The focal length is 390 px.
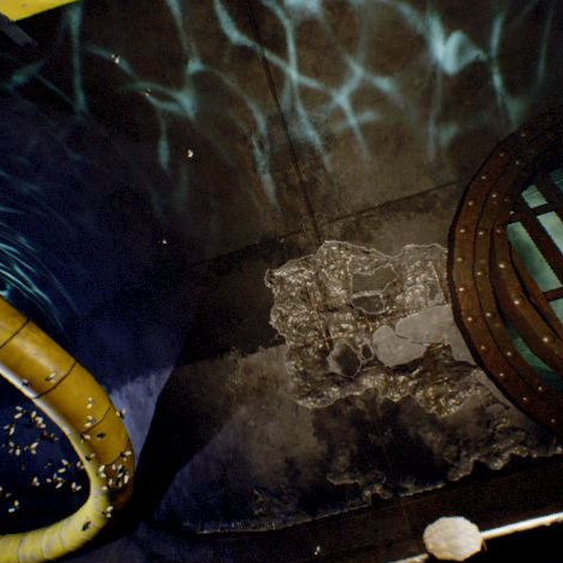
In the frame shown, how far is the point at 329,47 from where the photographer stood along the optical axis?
2.86m

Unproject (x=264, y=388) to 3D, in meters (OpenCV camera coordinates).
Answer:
(-0.16, 0.99, 3.72)

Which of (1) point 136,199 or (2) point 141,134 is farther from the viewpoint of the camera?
(1) point 136,199

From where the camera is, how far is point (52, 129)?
3137 mm

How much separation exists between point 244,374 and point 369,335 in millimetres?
1234

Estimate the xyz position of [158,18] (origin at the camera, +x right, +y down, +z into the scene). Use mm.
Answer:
(-841, -1802, 2513)

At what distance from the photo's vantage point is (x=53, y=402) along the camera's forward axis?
326cm

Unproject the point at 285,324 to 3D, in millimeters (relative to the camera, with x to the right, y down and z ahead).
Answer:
(37, 397, 3698)

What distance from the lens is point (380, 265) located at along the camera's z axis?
359cm

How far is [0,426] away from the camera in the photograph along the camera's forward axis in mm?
7536

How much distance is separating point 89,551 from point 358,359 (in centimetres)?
457

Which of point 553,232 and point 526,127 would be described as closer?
point 526,127

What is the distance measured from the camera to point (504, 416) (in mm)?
3463

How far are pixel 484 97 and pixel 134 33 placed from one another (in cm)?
285

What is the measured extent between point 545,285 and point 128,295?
277 inches

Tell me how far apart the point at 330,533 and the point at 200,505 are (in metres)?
1.33

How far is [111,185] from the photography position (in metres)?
3.53

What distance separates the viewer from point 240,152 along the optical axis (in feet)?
10.9

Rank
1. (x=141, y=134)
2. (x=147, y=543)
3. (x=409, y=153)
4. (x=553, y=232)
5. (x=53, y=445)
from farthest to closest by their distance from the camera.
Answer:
(x=53, y=445) > (x=553, y=232) > (x=147, y=543) > (x=409, y=153) > (x=141, y=134)

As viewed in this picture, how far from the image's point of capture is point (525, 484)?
10.9 ft

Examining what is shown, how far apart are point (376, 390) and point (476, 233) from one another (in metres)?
1.64

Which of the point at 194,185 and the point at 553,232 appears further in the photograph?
the point at 553,232

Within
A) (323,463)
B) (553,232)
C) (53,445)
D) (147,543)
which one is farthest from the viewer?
(53,445)
